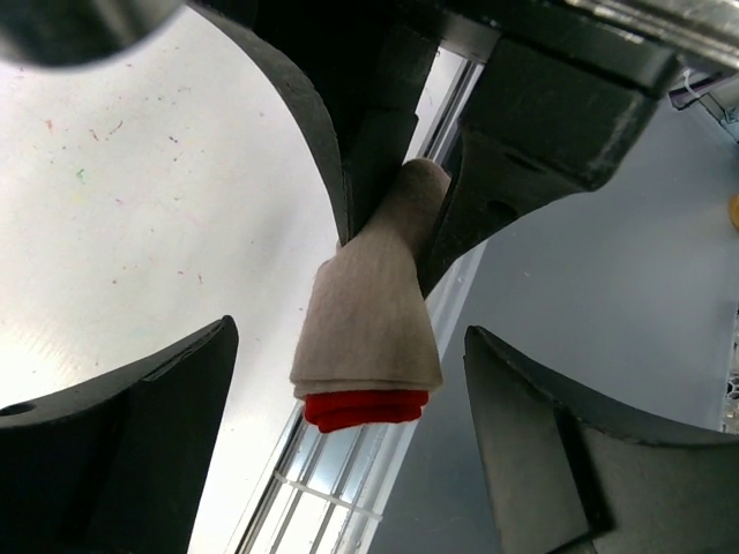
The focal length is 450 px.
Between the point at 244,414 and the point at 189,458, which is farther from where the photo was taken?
the point at 244,414

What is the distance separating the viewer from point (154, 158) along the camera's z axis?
334 mm

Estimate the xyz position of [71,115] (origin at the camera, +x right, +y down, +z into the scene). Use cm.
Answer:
(-20.9, -11.5, 31.4)

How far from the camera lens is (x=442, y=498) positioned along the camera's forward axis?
0.387m

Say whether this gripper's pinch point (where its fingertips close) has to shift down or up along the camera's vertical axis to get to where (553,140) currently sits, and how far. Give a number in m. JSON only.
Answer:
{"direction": "up", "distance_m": 0.036}

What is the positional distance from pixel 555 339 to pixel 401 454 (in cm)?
21.0

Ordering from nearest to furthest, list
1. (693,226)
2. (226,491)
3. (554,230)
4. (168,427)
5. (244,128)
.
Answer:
(168,427) → (226,491) → (244,128) → (554,230) → (693,226)

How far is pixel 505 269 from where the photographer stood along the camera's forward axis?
0.457m

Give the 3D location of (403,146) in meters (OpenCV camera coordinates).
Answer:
(0.011, -0.043, 0.144)

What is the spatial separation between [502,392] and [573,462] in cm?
3.8

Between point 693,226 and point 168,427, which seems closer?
point 168,427

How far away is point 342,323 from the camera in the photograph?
0.135 metres

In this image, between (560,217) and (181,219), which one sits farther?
(560,217)

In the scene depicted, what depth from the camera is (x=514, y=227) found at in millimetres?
471

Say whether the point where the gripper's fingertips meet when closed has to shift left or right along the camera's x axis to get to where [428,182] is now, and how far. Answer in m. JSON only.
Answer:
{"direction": "right", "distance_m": 0.026}

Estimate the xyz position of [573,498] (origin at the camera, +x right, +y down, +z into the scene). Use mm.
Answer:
(33, 35, 73)

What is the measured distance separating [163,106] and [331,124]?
11.98 inches

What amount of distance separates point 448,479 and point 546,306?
0.669ft

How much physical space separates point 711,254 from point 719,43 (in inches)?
28.28

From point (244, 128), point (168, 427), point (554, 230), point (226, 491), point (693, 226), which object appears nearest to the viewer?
point (168, 427)

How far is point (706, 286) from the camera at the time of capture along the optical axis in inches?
23.69

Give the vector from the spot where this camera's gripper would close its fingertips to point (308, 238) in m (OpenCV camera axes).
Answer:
(-0.043, -0.052, 0.226)

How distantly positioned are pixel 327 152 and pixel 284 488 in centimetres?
29.5

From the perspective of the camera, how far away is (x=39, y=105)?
1.008 feet

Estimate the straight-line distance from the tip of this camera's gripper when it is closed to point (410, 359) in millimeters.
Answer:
27

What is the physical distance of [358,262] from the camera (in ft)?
0.465

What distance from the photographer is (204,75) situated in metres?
0.359
